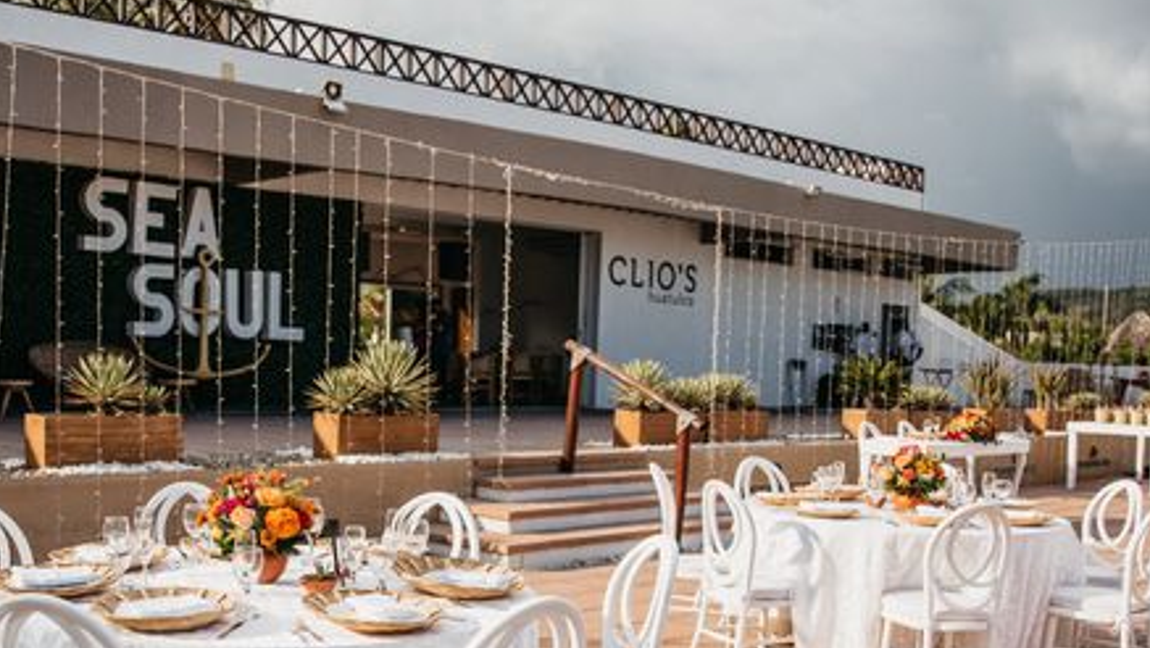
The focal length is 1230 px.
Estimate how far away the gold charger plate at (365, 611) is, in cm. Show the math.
Edges: (311, 611), (441, 611)
Real size ≈ 32.1 cm
Size in the image = 441 - 311 = 130 px
Distance = focal length * real size / size in the image = 1230 * 32.1 / 130 = 303.7 cm
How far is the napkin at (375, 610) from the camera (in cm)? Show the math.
Edges: (333, 606), (428, 611)
Real size ≈ 23.8 cm
Size in the image = sqrt((428 - 333)^2 + (611 - 606)^2) = 95 px
Distance = focal length * real size / size in the image = 1230 * 23.8 / 95 = 308.1 cm
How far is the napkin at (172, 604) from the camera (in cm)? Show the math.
Edges: (111, 611), (219, 606)
Real size ≈ 27.1 cm
Size in the image = sqrt((219 - 111)^2 + (611 - 606)^2) = 108 px
Distance = focal length * real size / size in the image = 1230 * 27.1 / 108 = 308.6 cm
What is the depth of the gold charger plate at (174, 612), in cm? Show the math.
Edges: (101, 611), (232, 611)
Real size ≈ 31.5 cm
Size in the image = 232 - 101 = 131 px
Distance = focal length * real size / size in the image = 1230 * 31.5 / 131 = 295.8 cm
